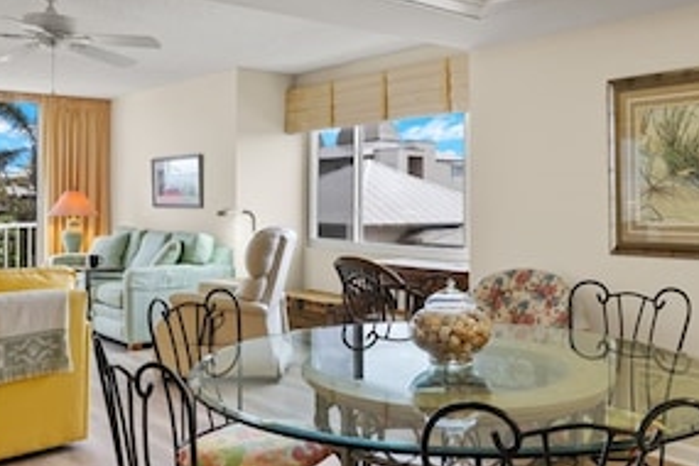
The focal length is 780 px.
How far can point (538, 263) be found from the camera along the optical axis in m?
4.26

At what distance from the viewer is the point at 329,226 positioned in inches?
266

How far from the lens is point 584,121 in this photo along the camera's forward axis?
3998 millimetres

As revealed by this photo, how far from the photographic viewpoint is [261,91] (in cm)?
677

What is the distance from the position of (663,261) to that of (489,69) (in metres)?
1.49

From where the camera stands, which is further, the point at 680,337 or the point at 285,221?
the point at 285,221

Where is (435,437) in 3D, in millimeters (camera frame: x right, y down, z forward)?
(203, 477, 1845)

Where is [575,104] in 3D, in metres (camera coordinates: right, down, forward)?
(1.18, -0.68, 4.03)

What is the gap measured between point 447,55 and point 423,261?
4.99 ft

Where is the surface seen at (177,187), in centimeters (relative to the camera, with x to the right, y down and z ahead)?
(-164, -44, 747)

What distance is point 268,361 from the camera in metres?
2.62

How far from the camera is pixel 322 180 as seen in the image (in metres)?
6.92

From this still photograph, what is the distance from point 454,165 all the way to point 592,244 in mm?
1820

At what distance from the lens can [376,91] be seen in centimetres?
587

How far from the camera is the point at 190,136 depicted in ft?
23.9

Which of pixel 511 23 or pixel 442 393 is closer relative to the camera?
pixel 442 393

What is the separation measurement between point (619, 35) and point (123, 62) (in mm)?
3109

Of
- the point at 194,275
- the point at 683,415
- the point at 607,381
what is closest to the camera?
the point at 683,415

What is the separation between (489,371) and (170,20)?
348 cm

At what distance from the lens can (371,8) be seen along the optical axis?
11.9 ft

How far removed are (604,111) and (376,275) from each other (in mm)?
1872

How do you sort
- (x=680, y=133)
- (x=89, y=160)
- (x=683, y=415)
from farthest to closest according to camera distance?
(x=89, y=160) → (x=680, y=133) → (x=683, y=415)

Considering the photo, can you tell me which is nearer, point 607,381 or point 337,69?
point 607,381
